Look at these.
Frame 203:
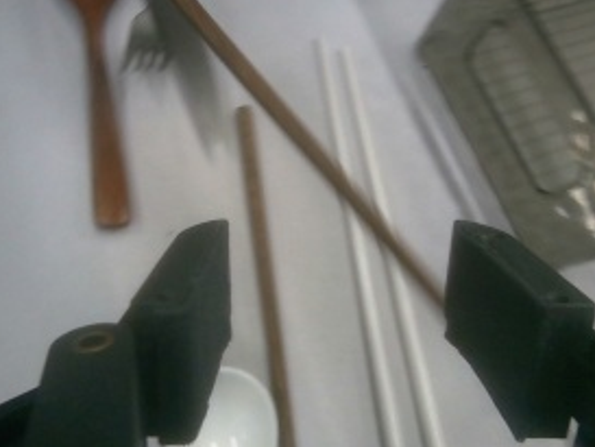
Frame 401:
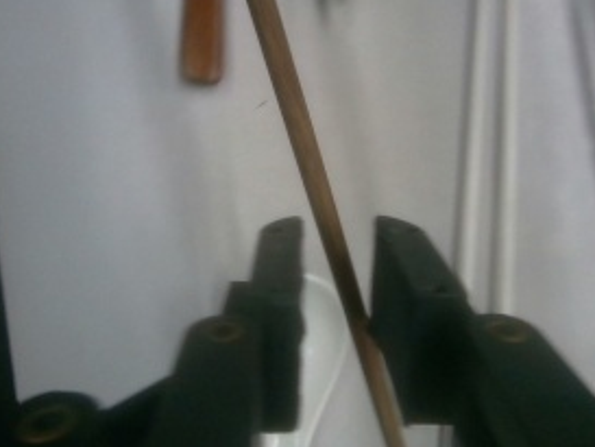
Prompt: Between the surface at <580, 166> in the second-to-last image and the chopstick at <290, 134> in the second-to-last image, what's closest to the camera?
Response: surface at <580, 166> in the second-to-last image

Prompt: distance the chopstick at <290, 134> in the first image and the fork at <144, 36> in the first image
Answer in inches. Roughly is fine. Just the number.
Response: 4

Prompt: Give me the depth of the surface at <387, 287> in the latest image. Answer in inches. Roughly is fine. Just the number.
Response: 4

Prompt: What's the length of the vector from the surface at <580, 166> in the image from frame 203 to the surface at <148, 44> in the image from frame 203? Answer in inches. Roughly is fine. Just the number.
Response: 8

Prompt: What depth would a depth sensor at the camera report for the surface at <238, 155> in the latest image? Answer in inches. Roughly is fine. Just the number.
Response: 7

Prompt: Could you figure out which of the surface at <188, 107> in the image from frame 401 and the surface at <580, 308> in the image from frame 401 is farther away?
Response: surface at <580, 308> in the image from frame 401

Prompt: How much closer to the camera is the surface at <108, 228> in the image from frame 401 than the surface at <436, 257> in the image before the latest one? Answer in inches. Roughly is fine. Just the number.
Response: 3

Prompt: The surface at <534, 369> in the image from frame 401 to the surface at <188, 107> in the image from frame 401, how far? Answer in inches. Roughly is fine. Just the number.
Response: 6

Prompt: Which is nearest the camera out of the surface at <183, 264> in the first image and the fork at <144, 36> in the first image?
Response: surface at <183, 264> in the first image

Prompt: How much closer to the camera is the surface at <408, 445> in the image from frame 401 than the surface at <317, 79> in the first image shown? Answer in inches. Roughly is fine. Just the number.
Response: 3

